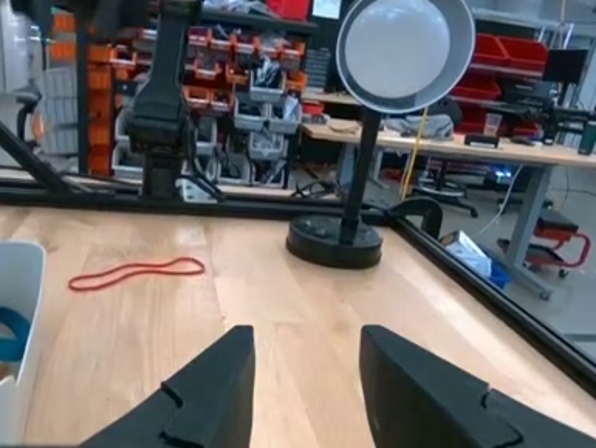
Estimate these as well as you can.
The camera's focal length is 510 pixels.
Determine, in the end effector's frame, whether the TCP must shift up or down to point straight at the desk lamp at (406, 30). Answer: The gripper should go up.
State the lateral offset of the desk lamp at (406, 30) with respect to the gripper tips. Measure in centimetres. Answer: 12.4 cm to the right or so.
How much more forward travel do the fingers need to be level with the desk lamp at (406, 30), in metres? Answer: Estimated 0.403 m.
